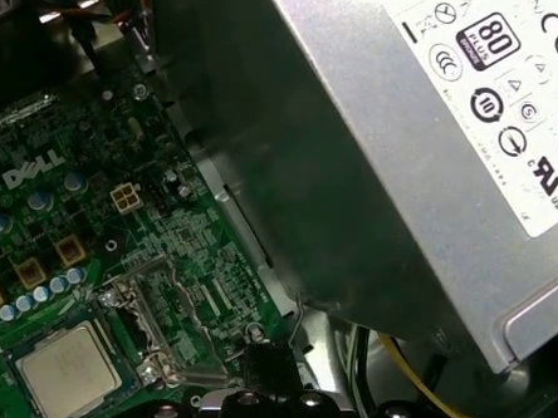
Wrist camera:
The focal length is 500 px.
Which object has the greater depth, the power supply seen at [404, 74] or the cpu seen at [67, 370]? Probably the cpu.
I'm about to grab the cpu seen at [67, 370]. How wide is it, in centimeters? 3 cm wide.
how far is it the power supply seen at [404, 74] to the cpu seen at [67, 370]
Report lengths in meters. About 0.18 m.
